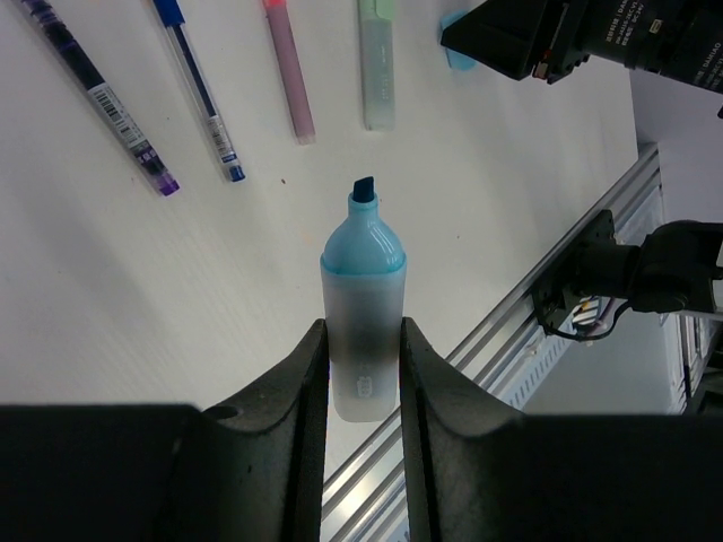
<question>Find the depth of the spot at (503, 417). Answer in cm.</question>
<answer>Approximately 7.0 cm.</answer>
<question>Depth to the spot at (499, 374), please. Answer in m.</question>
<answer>That's 0.459 m.</answer>
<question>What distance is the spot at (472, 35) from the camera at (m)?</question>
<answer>It's roughly 0.330 m from the lens.</answer>
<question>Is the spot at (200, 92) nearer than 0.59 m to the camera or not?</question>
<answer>yes</answer>
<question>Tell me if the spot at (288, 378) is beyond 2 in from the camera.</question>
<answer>yes</answer>
